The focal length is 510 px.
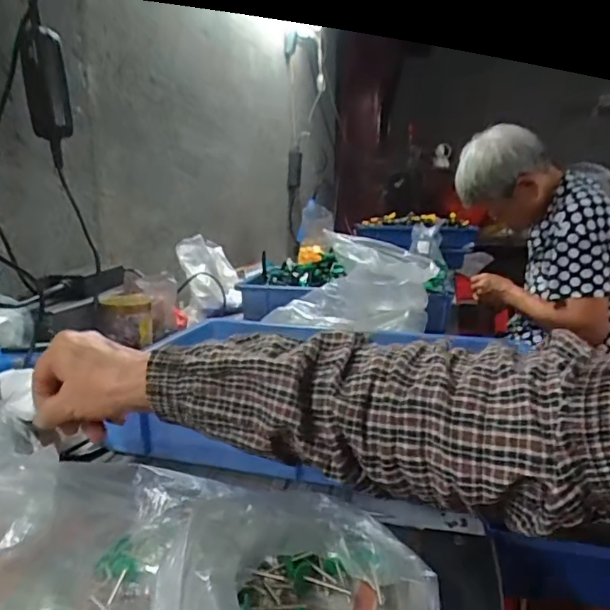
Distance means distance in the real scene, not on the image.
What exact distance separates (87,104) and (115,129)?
13.9 cm

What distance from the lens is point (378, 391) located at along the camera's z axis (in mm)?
314

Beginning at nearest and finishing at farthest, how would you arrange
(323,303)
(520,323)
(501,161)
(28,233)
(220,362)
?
(220,362), (28,233), (323,303), (501,161), (520,323)

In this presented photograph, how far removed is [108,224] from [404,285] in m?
0.580

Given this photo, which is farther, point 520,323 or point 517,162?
point 520,323

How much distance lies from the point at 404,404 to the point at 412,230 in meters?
1.532

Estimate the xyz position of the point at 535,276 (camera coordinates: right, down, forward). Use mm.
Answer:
(551, -67, 1229)

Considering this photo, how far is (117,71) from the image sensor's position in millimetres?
1066

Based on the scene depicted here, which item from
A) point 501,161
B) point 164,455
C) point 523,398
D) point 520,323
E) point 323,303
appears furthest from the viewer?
point 520,323

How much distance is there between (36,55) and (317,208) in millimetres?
1051

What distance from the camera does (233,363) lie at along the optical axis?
1.082 feet

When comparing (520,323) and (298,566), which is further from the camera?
(520,323)

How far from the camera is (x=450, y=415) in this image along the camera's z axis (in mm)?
280

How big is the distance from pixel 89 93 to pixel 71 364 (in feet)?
2.581

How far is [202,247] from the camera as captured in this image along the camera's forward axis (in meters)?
1.239

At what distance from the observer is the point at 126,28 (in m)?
1.011

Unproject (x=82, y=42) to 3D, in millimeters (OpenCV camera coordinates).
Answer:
(-424, -499, 981)

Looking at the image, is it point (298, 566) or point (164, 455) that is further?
point (164, 455)

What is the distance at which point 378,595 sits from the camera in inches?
12.27

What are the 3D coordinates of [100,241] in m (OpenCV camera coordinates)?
(-0.392, -0.122, 0.987)

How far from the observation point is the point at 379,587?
314mm

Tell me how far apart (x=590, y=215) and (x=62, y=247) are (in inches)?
41.21

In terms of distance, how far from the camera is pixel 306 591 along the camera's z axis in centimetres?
32.8
